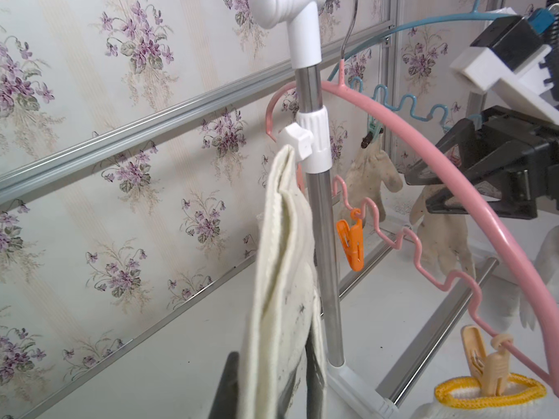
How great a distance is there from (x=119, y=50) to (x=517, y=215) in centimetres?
56.5

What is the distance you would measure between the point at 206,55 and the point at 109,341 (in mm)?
601

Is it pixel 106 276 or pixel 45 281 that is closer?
pixel 45 281

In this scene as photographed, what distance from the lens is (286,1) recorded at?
0.569 feet

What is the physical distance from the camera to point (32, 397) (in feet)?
1.60

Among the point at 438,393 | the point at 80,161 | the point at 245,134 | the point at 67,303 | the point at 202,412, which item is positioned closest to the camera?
the point at 438,393

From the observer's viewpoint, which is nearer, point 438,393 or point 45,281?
point 438,393

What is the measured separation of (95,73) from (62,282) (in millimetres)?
360

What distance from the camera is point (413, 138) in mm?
197

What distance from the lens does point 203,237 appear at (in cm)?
65.5

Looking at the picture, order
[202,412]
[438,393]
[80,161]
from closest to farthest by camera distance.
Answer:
1. [438,393]
2. [80,161]
3. [202,412]

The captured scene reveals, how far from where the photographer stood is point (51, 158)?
1.255 ft

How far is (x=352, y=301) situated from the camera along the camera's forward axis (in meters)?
0.57

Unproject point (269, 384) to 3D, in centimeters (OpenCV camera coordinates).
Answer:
(-0.3, 4.1, 7.0)

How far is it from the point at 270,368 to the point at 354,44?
2.657 ft

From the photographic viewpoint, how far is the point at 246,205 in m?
0.72

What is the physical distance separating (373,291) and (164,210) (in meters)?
0.46

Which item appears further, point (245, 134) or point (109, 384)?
point (245, 134)

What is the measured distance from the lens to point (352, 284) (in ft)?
1.98

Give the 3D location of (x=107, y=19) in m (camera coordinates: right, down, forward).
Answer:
(-0.277, -0.286, 0.410)

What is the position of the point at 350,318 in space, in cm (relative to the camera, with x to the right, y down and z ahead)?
(13.1, 19.4, 54.7)

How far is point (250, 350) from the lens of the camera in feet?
0.24

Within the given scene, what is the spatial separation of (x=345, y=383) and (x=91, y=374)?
0.49 metres
